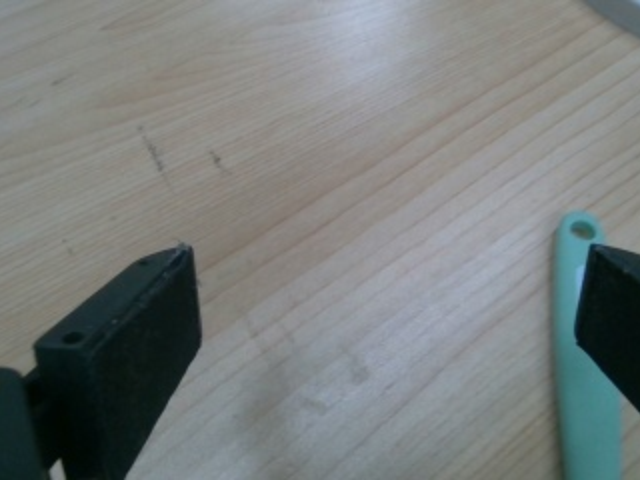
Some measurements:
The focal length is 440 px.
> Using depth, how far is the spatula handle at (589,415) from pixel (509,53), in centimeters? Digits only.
15.3
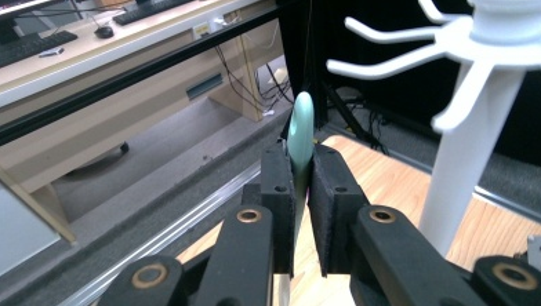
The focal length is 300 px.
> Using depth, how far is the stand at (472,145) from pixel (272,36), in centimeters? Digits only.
166.8
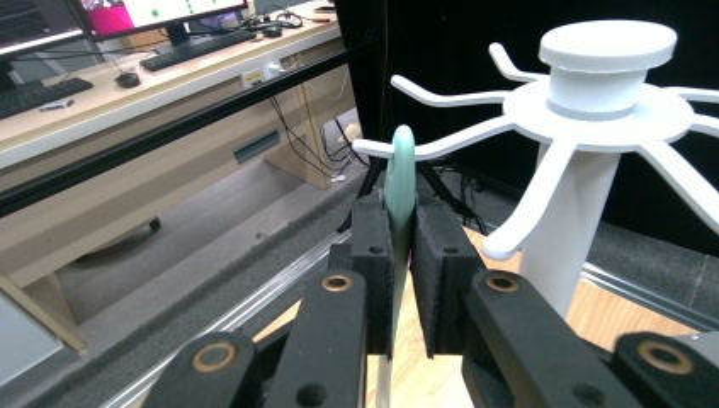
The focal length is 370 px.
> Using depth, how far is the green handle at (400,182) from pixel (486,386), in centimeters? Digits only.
4.9
